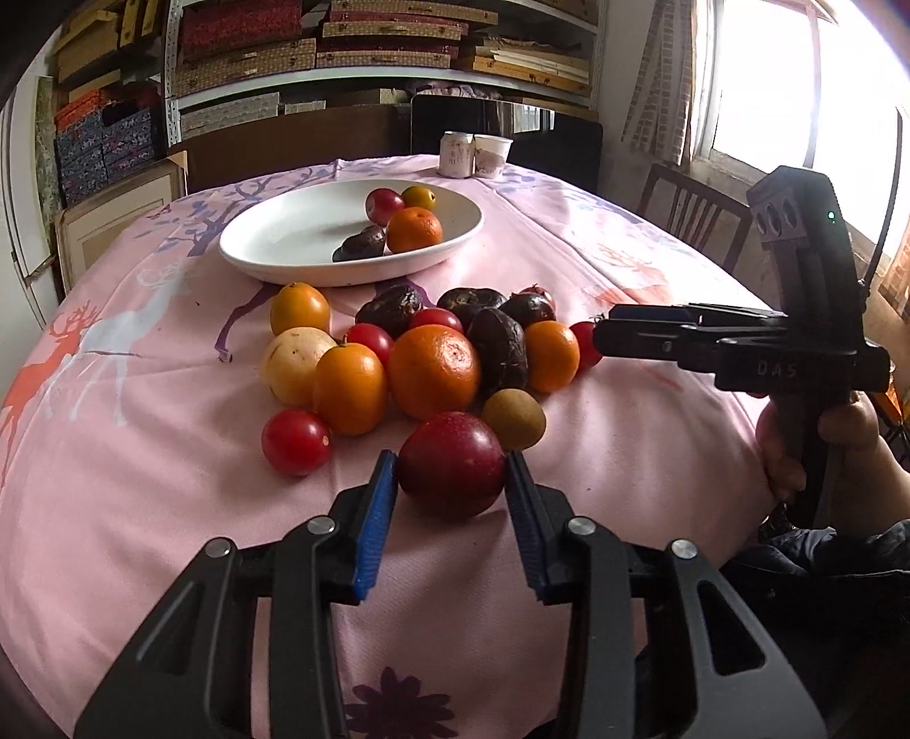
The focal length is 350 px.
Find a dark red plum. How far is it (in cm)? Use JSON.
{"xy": [453, 464], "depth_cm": 10.3}
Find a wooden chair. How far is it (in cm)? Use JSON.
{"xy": [694, 222], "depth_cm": 75.6}
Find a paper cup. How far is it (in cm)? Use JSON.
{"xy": [492, 155], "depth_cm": 56.1}
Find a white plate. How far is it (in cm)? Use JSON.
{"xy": [285, 239], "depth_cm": 31.3}
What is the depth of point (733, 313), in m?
0.159
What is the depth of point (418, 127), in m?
1.062
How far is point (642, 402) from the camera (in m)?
0.178
